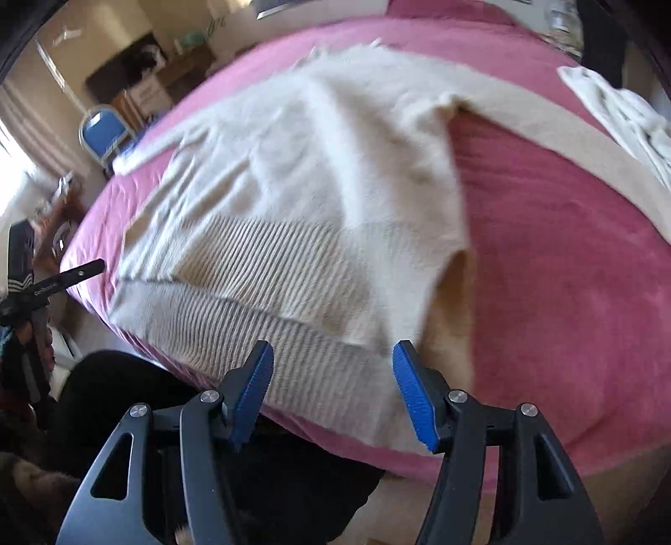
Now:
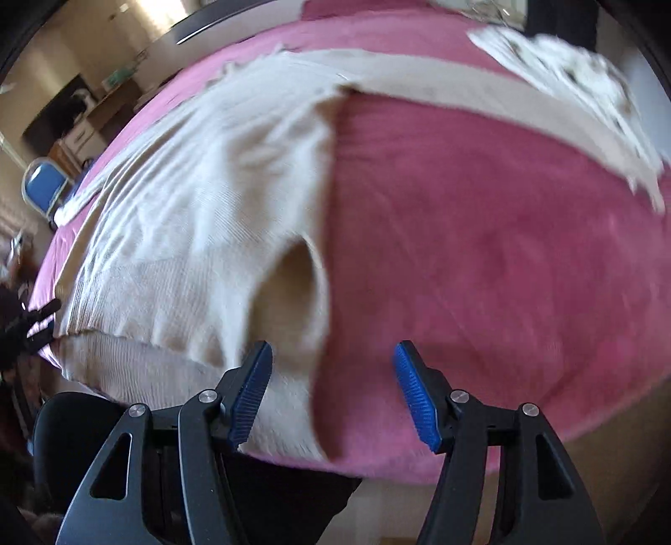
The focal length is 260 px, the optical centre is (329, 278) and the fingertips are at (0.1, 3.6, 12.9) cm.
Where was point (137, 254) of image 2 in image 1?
[255, 210]
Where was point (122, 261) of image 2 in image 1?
[231, 214]
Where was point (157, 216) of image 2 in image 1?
[281, 176]
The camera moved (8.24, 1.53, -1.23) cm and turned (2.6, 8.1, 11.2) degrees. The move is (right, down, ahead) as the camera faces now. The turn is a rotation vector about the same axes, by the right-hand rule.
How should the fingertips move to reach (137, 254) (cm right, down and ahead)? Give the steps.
In image 1: (255, 210)
Lens distortion: too large to triangulate
Depth: about 21.9 cm
Right of the camera: about -20.4 cm
Down from the camera: about -2.6 cm
Offset = (right, down, depth) - fingertips = (-20.4, -2.6, 21.9) - (0.1, 3.6, 12.9) = (-20.5, -6.2, 9.0) cm
Between the fingers? no
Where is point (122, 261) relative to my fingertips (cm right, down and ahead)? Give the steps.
In image 1: (231, 214)
Lens distortion: too large to triangulate
Depth: about 22.5 cm
Right of the camera: about -23.6 cm
Down from the camera: about -1.9 cm
Offset = (right, down, depth) - fingertips = (-23.6, -1.9, 22.5) - (0.1, 3.6, 12.9) = (-23.7, -5.5, 9.6) cm
Between the fingers? no
